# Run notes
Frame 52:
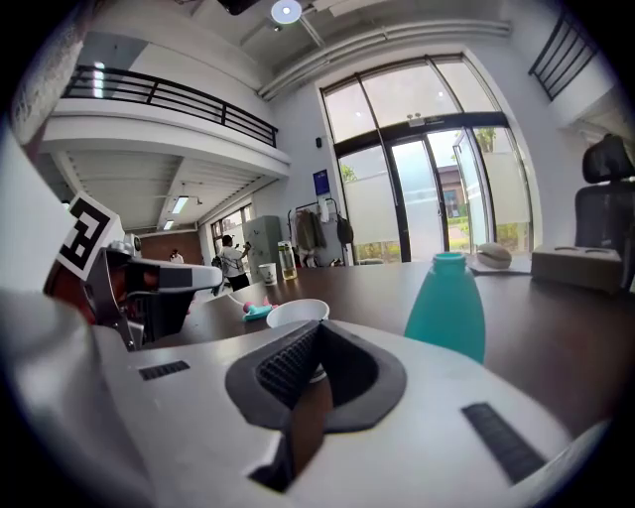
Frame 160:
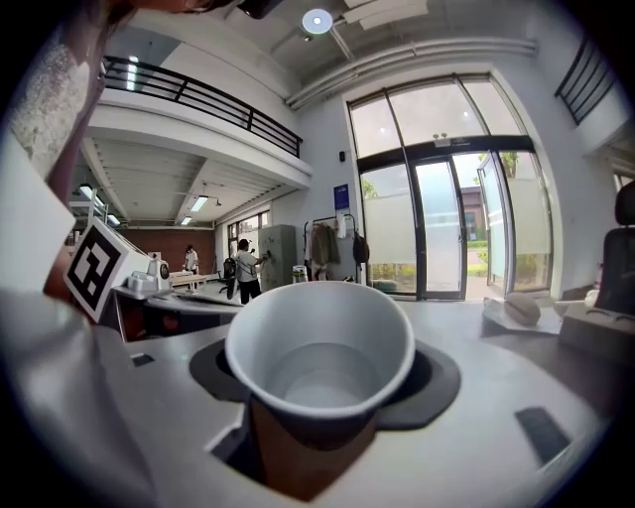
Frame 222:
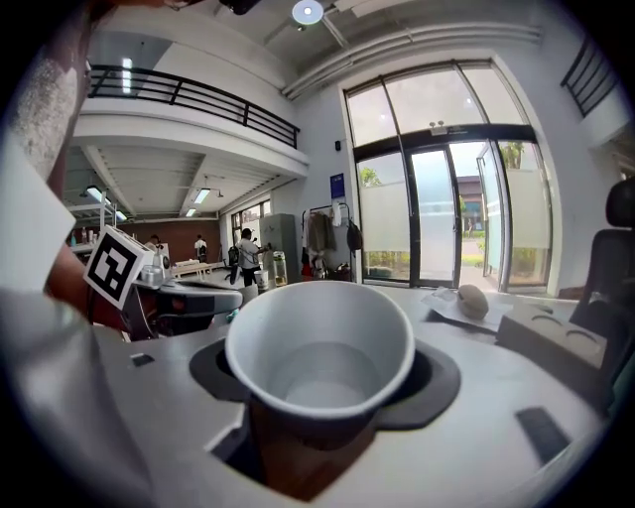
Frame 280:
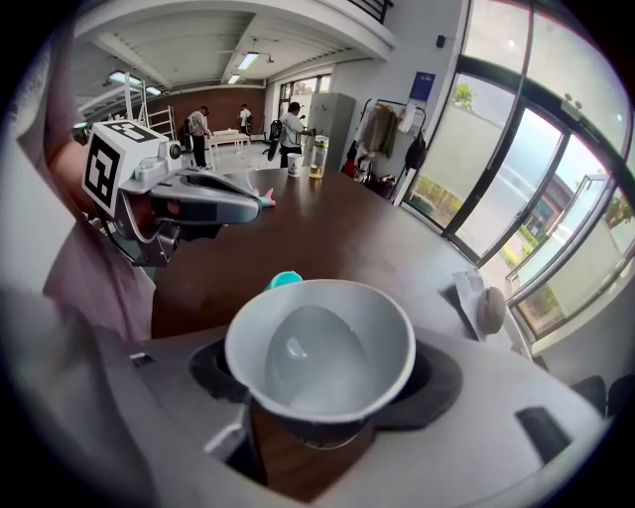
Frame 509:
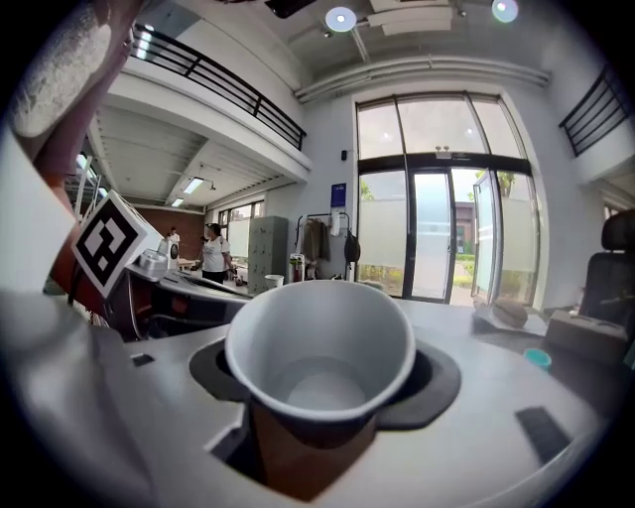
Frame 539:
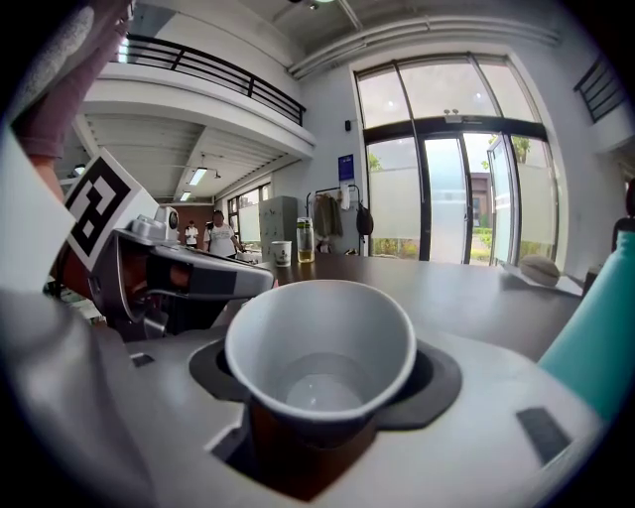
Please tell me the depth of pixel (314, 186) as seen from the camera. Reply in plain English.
It's 2.85 m away.
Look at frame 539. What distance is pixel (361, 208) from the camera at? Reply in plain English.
Somewhere near 2.08 m.
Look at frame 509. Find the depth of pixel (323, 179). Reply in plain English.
That's 2.81 m.
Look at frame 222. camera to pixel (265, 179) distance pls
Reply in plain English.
Pixel (265, 179) sits about 3.67 m away.
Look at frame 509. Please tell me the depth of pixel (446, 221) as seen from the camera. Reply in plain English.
The camera is 1.97 m from pixel (446, 221).
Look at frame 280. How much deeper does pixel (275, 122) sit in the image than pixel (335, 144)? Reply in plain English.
1.38 m farther.
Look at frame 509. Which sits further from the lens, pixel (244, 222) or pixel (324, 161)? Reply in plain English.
That would be pixel (244, 222).
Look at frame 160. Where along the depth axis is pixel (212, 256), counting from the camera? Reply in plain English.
I'd say 6.01 m.
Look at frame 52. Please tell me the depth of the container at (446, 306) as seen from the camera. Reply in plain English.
About 0.08 m.
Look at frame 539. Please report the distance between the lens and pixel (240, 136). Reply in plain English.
Looks like 2.16 m.
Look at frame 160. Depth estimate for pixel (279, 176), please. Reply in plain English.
Looks like 2.50 m.
